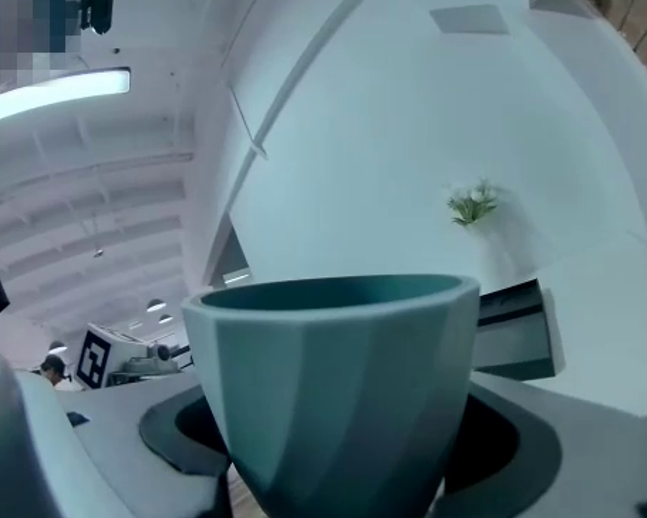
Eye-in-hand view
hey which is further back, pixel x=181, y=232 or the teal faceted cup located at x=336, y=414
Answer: pixel x=181, y=232
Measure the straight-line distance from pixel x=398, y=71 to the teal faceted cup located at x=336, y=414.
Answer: approx. 100.4 cm
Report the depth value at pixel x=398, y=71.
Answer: approx. 63.8 cm
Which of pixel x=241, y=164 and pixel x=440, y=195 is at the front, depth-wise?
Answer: pixel x=440, y=195
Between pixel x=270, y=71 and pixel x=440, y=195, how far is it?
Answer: approx. 127.2 cm
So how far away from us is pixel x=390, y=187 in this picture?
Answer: approx. 82.8 cm
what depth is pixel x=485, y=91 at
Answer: approx. 46.1 cm
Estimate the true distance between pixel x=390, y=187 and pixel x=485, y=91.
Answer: approx. 49.2 cm
